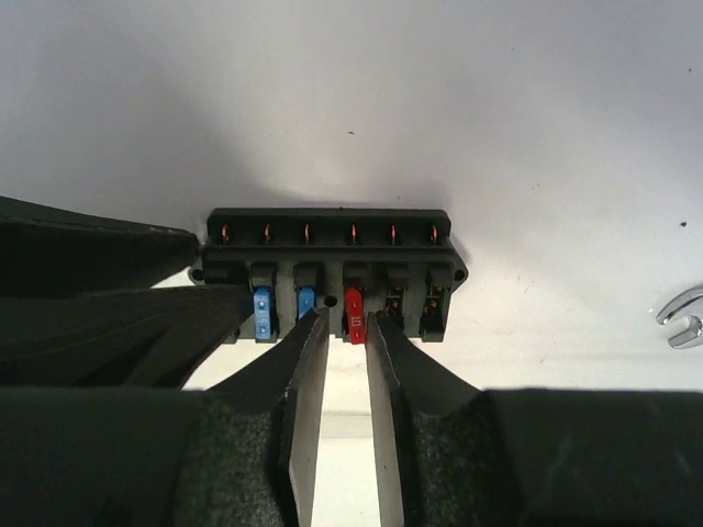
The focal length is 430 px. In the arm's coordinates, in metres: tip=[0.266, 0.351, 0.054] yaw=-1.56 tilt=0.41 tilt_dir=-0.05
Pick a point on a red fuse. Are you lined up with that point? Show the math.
Red fuse: at (355, 301)
Where the gripper would land: (338, 298)
Error right in the image ≈ 0.006 m
Error up in the image ≈ 0.001 m
Image right, in the arm's axes = (cos(yaw), sin(yaw)) = (cos(-1.56), sin(-1.56)) = (0.011, -1.000)
Image up, in the arm's axes = (-sin(yaw), cos(yaw)) = (1.000, 0.011)
Move = error right × image right + error up × image up = 0.006 × (0.011, -1.000) + 0.001 × (1.000, 0.011) = (0.001, -0.006) m
New position = tip + move = (0.266, 0.351) + (0.001, -0.006) = (0.267, 0.345) m
Length of the move = √(0.001² + (-0.006)²) = 0.006 m
Lined up (within 0.02 m)? 0.006 < 0.02, so yes
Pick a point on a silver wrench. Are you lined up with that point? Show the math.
Silver wrench: at (687, 304)
Where the gripper would land: (338, 298)
Error right in the image ≈ 0.162 m
Error up in the image ≈ -0.025 m
Image right, in the arm's axes = (cos(yaw), sin(yaw)) = (cos(-1.56), sin(-1.56)) = (0.011, -1.000)
Image up, in the arm's axes = (-sin(yaw), cos(yaw)) = (1.000, 0.011)
Move = error right × image right + error up × image up = 0.162 × (0.011, -1.000) + (-0.025) × (1.000, 0.011) = (-0.023, -0.162) m
New position = tip + move = (0.266, 0.351) + (-0.023, -0.162) = (0.243, 0.189) m
Length of the move = √((-0.023)² + (-0.162)²) = 0.164 m
Lined up (within 0.02 m)? 0.164 ≥ 0.02, so no
